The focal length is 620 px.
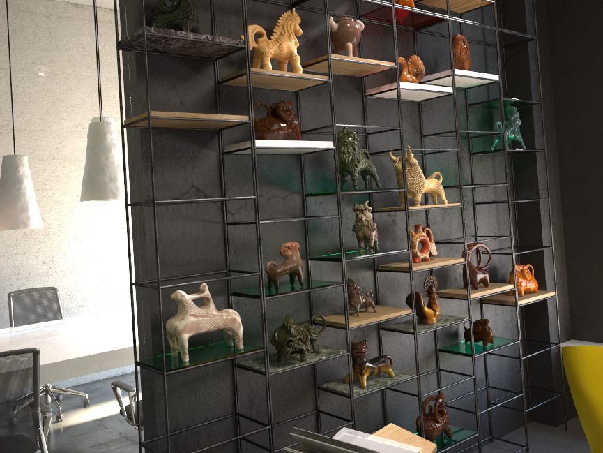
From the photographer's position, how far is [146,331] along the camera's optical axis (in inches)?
108

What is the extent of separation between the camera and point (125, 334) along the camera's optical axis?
2691 millimetres

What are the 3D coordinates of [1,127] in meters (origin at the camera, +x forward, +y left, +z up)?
(2.37, 1.17, 0.39)

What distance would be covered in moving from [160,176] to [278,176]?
0.66 metres

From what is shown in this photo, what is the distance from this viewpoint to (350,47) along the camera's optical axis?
10.5 ft

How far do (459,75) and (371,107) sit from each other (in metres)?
0.60

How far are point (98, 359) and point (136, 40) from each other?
52.9 inches

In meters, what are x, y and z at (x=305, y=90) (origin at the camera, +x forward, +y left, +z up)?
(3.27, -0.02, 0.73)

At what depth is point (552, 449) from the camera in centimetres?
409

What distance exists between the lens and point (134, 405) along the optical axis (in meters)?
2.72

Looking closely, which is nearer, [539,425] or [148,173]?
[148,173]

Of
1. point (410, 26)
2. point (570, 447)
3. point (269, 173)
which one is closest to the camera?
point (269, 173)

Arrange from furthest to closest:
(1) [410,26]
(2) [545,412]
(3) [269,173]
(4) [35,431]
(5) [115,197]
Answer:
(2) [545,412], (1) [410,26], (3) [269,173], (5) [115,197], (4) [35,431]

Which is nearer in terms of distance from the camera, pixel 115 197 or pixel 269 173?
pixel 115 197

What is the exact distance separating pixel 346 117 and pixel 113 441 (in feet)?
6.62

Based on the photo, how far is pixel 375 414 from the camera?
356 cm

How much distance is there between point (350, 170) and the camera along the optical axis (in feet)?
10.5

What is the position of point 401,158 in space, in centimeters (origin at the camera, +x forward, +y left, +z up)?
(335, -55, 37)

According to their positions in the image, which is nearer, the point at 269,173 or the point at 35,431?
the point at 35,431

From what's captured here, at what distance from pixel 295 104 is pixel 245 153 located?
44cm

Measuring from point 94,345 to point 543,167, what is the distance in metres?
3.32

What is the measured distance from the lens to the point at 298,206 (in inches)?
127

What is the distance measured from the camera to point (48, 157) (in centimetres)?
249
